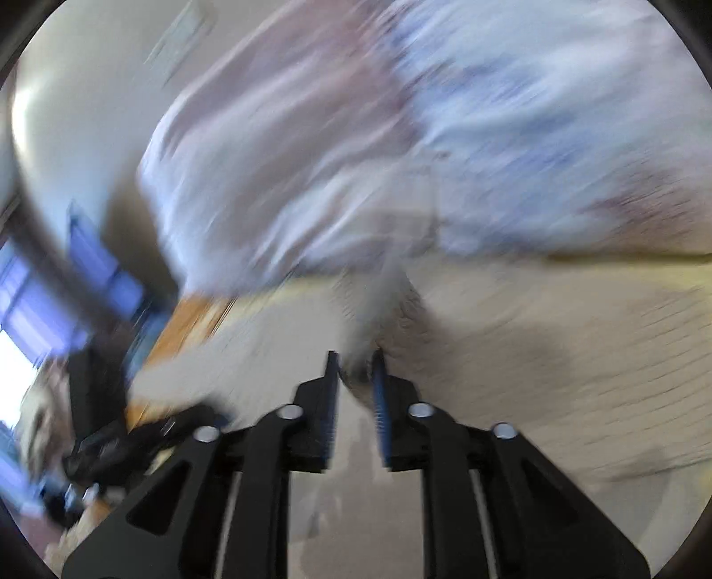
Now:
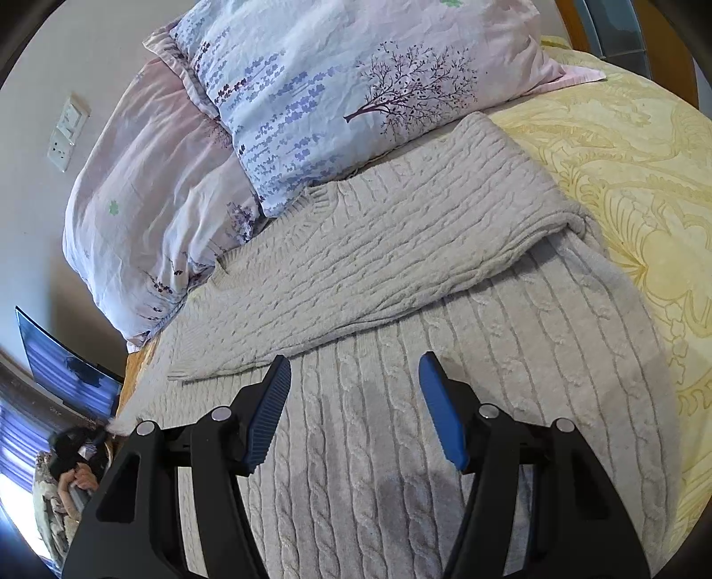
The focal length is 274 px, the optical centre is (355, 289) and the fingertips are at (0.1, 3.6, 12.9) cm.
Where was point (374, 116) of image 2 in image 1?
[608, 220]
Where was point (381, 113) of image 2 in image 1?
[615, 220]
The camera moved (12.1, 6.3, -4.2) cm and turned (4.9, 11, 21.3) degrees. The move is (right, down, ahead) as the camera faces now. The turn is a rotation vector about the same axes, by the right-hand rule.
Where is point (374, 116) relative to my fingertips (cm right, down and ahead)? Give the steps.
Match in image 1: (608, 220)
Lens distortion: too large to triangulate
Depth by eye ≈ 22.4 cm
Right of the camera ≈ 1.9 cm
Down from the camera ≈ -16.6 cm
Offset = (right, down, depth) − fingertips = (1.9, -16.6, 22.4) − (0.1, 3.6, 12.9) = (1.8, -20.2, 9.5) cm
Between the fingers? no
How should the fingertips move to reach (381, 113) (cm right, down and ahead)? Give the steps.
Match in image 1: (615, 220)
Lens distortion: too large to triangulate
Depth by eye ≈ 22.2 cm
Right of the camera ≈ 2.5 cm
Down from the camera ≈ -16.8 cm
Offset = (right, down, depth) − fingertips = (2.5, -16.8, 22.2) − (0.1, 3.6, 12.9) = (2.4, -20.4, 9.3) cm
Between the fingers? no
